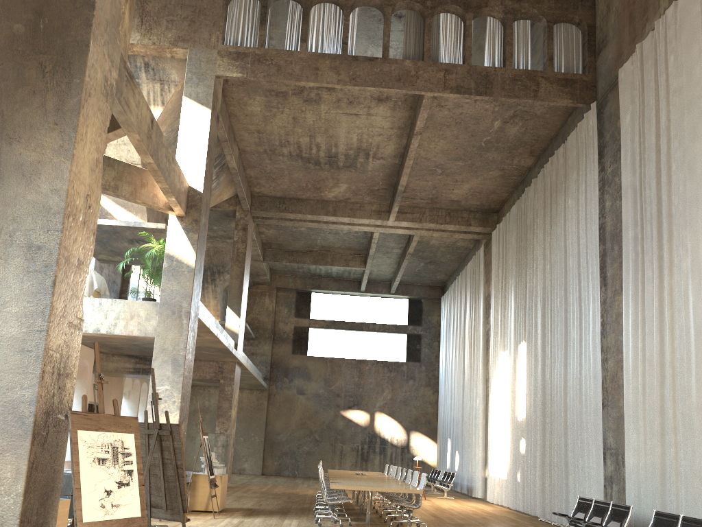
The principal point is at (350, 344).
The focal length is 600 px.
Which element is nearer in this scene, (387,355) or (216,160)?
(216,160)

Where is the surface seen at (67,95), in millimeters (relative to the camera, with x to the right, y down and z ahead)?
(-2282, -2005, 4850)

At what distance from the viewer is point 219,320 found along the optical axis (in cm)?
2590

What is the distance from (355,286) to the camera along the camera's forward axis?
28.8 meters

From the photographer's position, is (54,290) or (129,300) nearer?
(54,290)

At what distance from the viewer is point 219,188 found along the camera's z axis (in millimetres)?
18245

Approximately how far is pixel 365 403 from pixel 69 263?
78.0ft

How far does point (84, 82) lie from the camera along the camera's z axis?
16.0ft

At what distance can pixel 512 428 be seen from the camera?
1623 centimetres

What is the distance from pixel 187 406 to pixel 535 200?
10208 millimetres

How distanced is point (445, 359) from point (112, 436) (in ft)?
73.7

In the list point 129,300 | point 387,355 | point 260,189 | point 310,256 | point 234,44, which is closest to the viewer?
point 129,300

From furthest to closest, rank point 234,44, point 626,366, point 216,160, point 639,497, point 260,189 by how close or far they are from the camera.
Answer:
point 260,189, point 216,160, point 234,44, point 626,366, point 639,497

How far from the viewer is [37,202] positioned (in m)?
4.69

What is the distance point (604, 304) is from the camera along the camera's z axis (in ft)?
38.3

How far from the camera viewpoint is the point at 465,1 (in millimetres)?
12947

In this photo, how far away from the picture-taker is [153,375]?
21.1 feet

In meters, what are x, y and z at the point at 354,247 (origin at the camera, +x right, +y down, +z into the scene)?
(0.15, -3.91, 24.15)

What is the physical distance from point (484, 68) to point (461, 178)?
500 centimetres

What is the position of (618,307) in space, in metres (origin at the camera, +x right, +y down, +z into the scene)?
(4.94, -0.70, 11.15)

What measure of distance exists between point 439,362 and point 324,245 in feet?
26.4

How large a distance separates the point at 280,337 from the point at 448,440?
9.24 metres

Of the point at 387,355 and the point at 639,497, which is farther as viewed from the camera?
the point at 387,355
